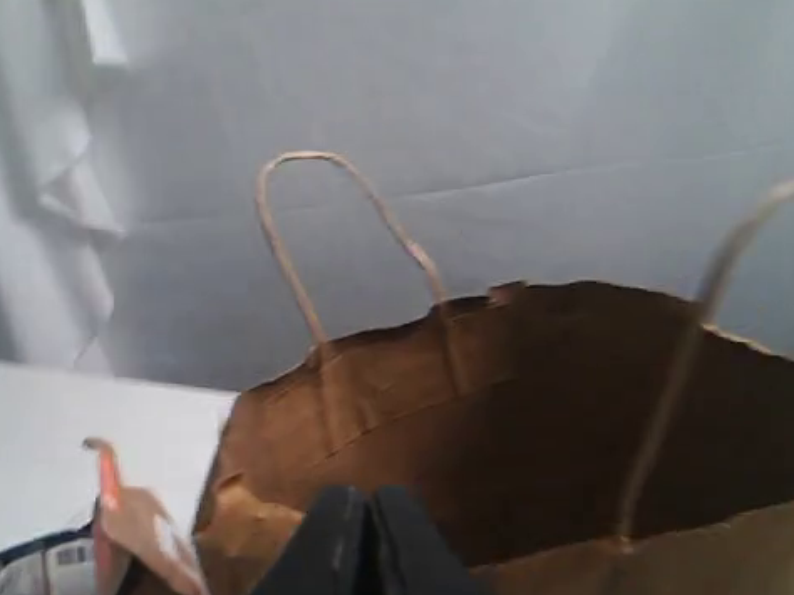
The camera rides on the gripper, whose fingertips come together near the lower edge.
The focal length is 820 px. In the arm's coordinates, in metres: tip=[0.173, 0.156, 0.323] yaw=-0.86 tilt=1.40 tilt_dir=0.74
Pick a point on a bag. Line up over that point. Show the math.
Bag: pixel (573, 475)
Going straight down, the gripper lands: below the picture
Offset right in the picture: about 0.085 m
Offset up in the picture: about 0.251 m
Picture right, in the arm's axes = (cos(yaw), sin(yaw)) = (cos(-0.86), sin(-0.86)) = (0.652, -0.758)
Picture up, in the arm's axes = (-sin(yaw), cos(yaw)) = (0.758, 0.652)
Move = offset right * picture right + offset up * picture up = 0.085 * (0.652, -0.758) + 0.251 * (0.758, 0.652) = (0.246, 0.099) m
Target = tip + move = (0.173, 0.156) + (0.246, 0.099) = (0.419, 0.255) m
Length of the move = sqrt(0.246^2 + 0.099^2) = 0.265 m
Lined up before the move (within 0.02 m)? 0.265 >= 0.02, so no
